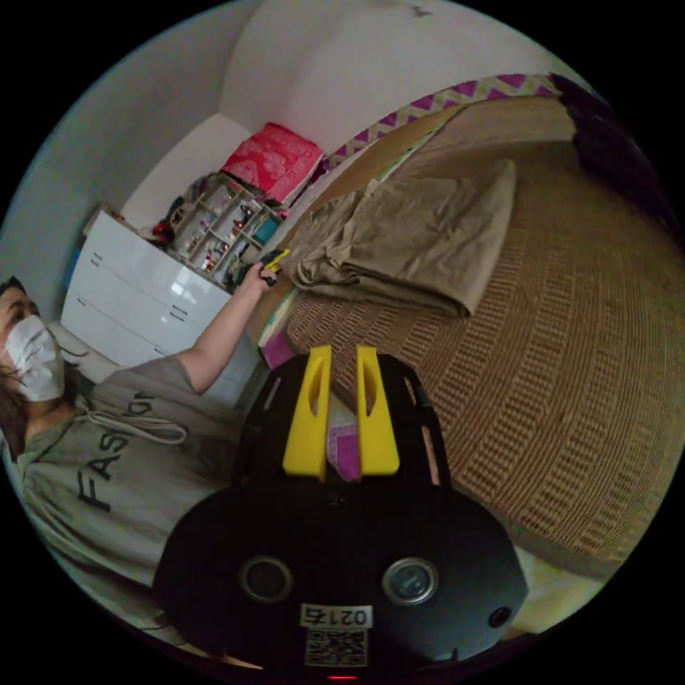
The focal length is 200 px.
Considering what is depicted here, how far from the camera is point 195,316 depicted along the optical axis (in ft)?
6.51

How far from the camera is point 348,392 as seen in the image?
282 mm

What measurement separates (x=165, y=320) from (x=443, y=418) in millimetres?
2746

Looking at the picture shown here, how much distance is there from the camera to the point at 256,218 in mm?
2190

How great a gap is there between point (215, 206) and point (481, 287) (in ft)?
10.42

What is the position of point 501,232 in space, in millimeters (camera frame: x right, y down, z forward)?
(213, -158, 200)

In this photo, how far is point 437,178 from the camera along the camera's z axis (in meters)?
0.37

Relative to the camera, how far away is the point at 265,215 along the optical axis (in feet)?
7.21

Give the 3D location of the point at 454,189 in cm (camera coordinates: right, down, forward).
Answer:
(21.8, -31.9, 29.5)

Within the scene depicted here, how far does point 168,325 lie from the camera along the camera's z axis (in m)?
1.84

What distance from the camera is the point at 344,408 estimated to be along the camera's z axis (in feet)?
0.93

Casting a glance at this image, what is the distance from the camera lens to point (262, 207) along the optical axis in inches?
83.06

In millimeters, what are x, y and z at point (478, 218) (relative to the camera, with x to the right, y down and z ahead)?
(203, -199, 231)

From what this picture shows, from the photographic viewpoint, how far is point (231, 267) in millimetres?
2265
